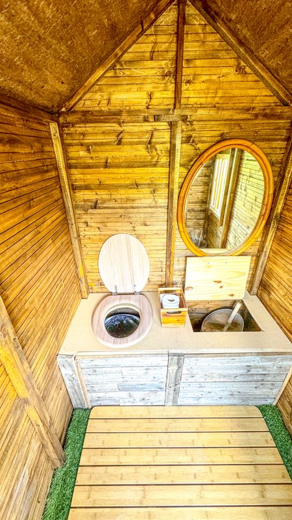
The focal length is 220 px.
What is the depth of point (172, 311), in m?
1.850
